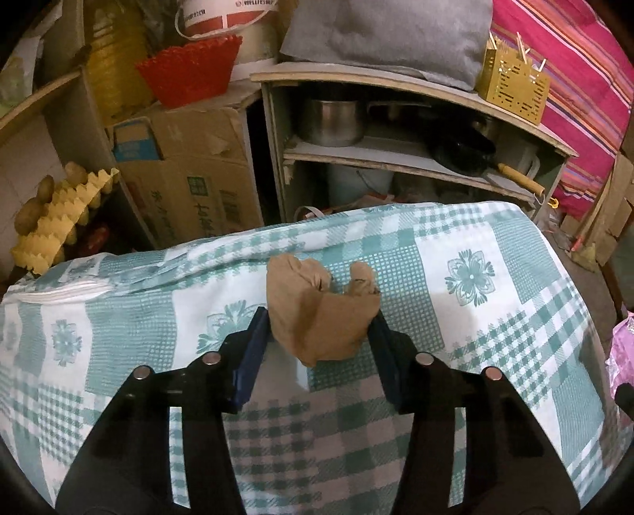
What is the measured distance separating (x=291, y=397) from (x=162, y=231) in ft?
1.966

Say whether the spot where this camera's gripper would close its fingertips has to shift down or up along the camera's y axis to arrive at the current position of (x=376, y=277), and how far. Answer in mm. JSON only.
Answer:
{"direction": "up", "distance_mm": 19}

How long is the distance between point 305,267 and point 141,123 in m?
0.471

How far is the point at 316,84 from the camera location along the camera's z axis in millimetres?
474

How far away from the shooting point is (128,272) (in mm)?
137

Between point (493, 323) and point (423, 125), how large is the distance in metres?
0.689

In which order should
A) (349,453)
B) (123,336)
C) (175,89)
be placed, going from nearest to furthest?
(349,453) < (123,336) < (175,89)

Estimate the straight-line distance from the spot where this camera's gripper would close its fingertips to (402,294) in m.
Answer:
0.054

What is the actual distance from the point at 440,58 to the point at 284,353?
0.580 m

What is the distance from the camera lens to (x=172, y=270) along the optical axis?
0.132m

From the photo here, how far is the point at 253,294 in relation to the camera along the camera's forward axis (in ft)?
0.450

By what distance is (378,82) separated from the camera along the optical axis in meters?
0.346

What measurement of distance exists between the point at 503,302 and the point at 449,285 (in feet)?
0.156

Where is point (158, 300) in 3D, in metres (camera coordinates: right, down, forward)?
(-0.098, 0.030, 0.127)

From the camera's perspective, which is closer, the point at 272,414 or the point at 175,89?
the point at 272,414

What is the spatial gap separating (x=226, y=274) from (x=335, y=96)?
0.526m

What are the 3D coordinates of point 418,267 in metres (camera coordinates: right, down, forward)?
(0.067, 0.010, 0.153)

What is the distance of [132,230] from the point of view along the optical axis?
536mm

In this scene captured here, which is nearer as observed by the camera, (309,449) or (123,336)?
(309,449)

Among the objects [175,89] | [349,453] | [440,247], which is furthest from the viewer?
[175,89]

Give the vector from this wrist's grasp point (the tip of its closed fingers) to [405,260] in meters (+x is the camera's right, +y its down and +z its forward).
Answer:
(0.059, -0.030, 0.025)

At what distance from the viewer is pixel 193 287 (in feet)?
0.431

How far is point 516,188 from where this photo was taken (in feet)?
1.572

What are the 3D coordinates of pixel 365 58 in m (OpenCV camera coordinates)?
(0.109, -0.440, 0.419)

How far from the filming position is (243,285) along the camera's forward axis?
13.8 centimetres

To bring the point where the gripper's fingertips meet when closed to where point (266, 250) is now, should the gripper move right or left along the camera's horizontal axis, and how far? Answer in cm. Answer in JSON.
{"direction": "left", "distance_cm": 2.8}
